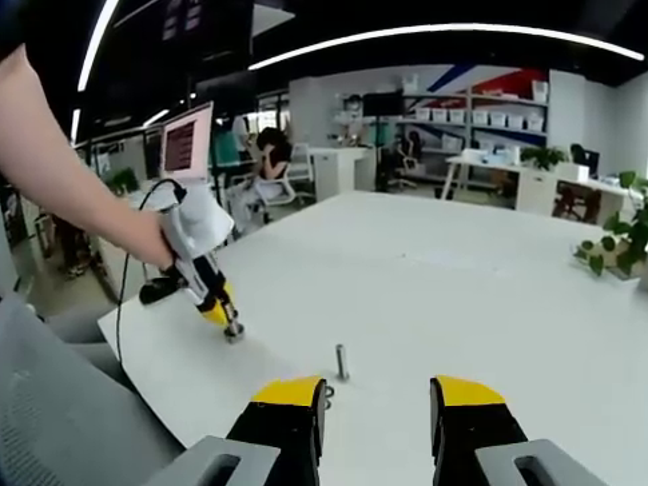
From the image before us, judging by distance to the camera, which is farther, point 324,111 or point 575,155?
point 324,111

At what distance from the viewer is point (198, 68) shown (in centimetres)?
68.8

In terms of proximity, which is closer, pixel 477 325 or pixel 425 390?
pixel 425 390

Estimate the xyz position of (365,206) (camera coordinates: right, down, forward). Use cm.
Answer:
(15.9, -14.3, 108.1)

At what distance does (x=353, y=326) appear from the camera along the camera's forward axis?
434 mm

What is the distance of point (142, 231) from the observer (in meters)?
0.288

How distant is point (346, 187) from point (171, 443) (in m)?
3.694

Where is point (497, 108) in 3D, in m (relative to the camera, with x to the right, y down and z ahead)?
(2.954, -2.449, 3.880)

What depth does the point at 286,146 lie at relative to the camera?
8.100ft

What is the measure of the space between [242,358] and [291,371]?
3.28 inches

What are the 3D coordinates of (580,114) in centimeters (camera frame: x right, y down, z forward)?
(413.0, -228.4, 284.5)

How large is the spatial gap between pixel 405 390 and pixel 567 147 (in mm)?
5140

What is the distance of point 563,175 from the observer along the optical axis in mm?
2010

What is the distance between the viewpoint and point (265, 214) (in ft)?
9.298

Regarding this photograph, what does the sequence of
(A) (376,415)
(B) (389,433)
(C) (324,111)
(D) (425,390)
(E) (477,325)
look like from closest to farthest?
(B) (389,433)
(A) (376,415)
(D) (425,390)
(E) (477,325)
(C) (324,111)

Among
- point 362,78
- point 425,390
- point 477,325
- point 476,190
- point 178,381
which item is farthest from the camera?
point 362,78

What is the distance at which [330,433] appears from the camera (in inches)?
10.19

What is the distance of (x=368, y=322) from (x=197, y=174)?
2.179 ft

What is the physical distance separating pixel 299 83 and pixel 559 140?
5.726 meters

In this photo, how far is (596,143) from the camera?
2.781 metres

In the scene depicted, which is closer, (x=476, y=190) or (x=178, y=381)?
(x=178, y=381)

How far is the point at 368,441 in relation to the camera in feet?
0.798

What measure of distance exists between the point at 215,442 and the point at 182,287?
1.018 ft
